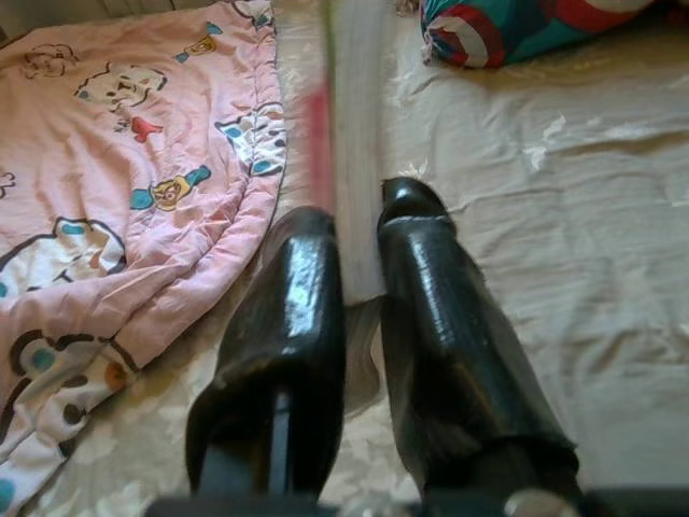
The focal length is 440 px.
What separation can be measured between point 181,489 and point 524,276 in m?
0.401

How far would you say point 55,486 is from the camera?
14.61 inches

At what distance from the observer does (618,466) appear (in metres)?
0.344

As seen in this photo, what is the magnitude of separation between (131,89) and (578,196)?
0.815m

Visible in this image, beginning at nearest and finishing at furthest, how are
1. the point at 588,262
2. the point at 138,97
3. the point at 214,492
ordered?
the point at 214,492
the point at 588,262
the point at 138,97

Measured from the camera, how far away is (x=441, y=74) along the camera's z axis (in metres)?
0.800

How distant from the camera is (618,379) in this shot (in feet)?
1.281

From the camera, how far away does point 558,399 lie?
38.4cm

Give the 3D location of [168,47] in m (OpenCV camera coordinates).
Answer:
(-0.383, -0.458, 0.958)

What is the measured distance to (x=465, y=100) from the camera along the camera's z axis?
73.6cm

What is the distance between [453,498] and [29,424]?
1.516 ft

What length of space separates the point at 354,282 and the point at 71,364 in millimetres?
440

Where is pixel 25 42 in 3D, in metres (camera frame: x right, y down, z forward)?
(-0.718, -0.482, 0.987)

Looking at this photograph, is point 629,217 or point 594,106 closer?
point 629,217

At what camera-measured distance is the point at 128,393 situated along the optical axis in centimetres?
42.5

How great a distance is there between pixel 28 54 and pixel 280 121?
0.664 metres

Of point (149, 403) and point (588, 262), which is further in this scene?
point (588, 262)

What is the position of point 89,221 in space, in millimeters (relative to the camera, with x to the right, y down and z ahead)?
(-339, -44, 583)

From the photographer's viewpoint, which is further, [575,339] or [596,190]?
[596,190]

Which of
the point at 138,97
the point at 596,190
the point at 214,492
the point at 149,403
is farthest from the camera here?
the point at 138,97

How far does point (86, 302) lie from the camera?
40.9 cm

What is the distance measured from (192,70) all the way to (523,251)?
2.437 feet

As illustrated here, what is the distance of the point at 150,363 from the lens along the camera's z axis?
1.455 feet
